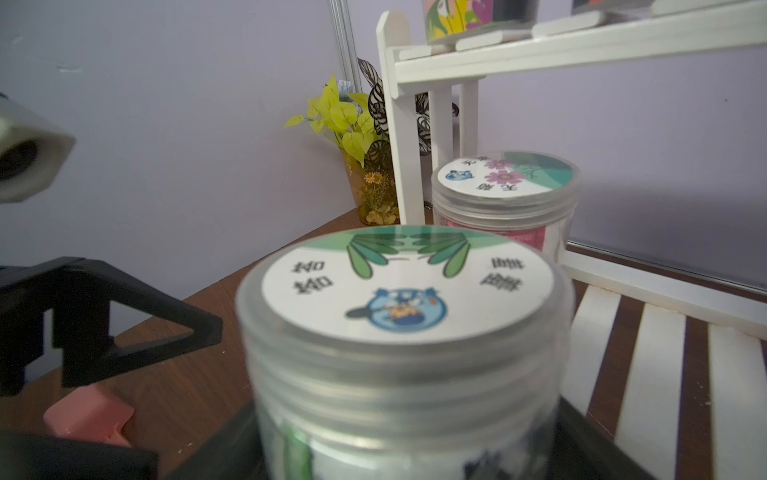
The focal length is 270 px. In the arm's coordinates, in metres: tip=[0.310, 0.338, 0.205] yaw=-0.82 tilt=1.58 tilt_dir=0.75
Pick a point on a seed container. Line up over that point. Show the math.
Seed container: at (407, 286)
Where the gripper would land: (411, 397)
Error right in the picture ≈ 0.006 m
Error up in the picture ≈ -0.008 m (measured in the arm's xy plane; from this camera angle, the point appears above the landing spot)
Picture right, in the arm's axes = (cos(yaw), sin(yaw)) = (cos(-0.82), sin(-0.82)) = (0.682, -0.731)
Picture up, in the arm's axes = (-sin(yaw), cos(yaw)) = (0.731, 0.682)
Move = error right · picture right + error up · picture up = 0.006 · (0.682, -0.731) + (-0.008) · (0.731, 0.682) = (-0.002, -0.010) m
Target = tip + move = (0.310, 0.338) + (-0.002, -0.010) = (0.308, 0.328) m
Length of the move = √((-0.002)² + (-0.010)²) = 0.010 m
Already lined up (within 0.02 m)? 0.010 < 0.02, so yes
